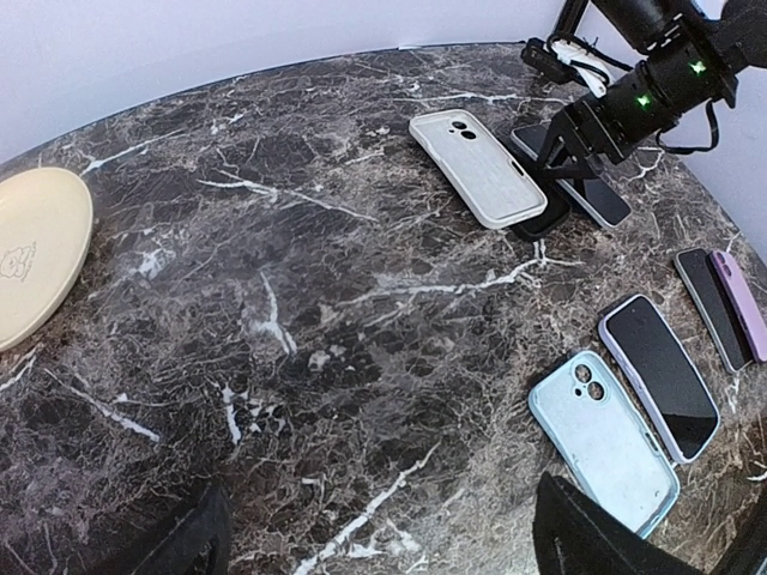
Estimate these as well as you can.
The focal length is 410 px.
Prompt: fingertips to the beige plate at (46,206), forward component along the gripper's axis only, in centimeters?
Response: 24.4 centimeters

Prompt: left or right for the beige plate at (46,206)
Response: left

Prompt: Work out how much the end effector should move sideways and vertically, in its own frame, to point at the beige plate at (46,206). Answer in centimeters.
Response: 31.8 centimeters left / 3.7 centimeters up

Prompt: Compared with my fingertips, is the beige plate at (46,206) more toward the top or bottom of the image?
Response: top

